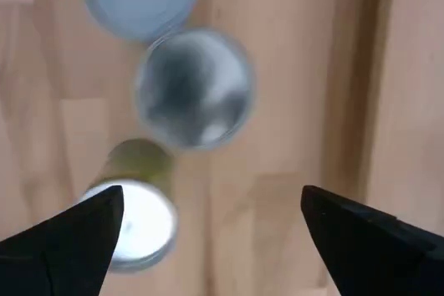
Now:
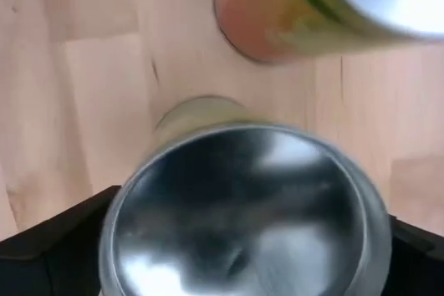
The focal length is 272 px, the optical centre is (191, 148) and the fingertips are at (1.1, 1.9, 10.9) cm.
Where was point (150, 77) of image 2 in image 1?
[110, 124]
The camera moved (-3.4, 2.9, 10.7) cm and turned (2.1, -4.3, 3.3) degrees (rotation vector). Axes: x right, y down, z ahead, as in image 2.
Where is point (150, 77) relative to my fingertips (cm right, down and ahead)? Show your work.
Same point in image 1: (110, 124)
Lens distortion: small
Without the rotation = (110, 124) rotated by (-2.1, 4.3, -3.3) degrees = (131, 138)
Shift in y = 138 - 77 = 61 px
Pixels from centre = 138 - 148 = -10 px
Depth = (focal length × move down - pixels from centre × move ahead) / shift = (272 × 2.9 - (-10) × 10.7) / 61 = (788.8 - (-107)) / 61 = 895.8 / 61 = 14.7 cm
Right of the camera = (x - centre x) × depth / focal length = (150 - 191) × 14.7 / 272 = -2.2 cm
Down from the camera = (y - centre y) × depth / focal length = (77 - 148) × 14.7 / 272 = -3.8 cm
Offset = (right, down, depth) - fingertips = (-2.2, -3.8, 14.7) - (1.1, 1.9, 10.9) = (-3.3, -5.7, 3.8) cm
Between the fingers? no
